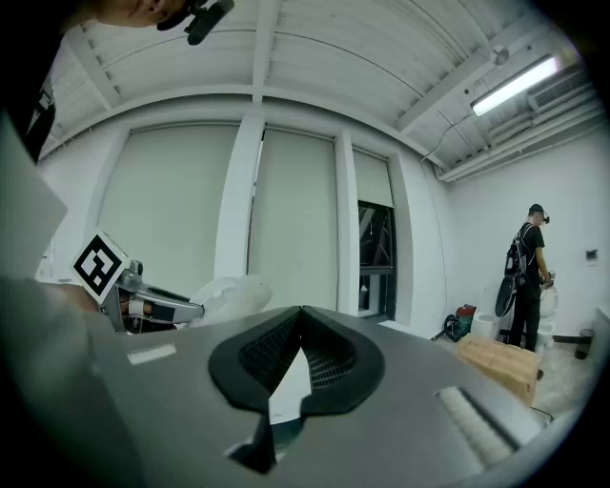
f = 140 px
Of the spot at pixel 435,202 and the spot at pixel 220,186, which has the smaller depth? -> the spot at pixel 220,186
Which is at a greater distance from the camera, the spot at pixel 205,263 or the spot at pixel 407,323? -> the spot at pixel 407,323
From the camera's point of view, is the spot at pixel 262,164 more than 8ft away? Answer yes or no. -> no
what is distance of the spot at pixel 309,212 to the camera
Use feet. -> 4.2ft
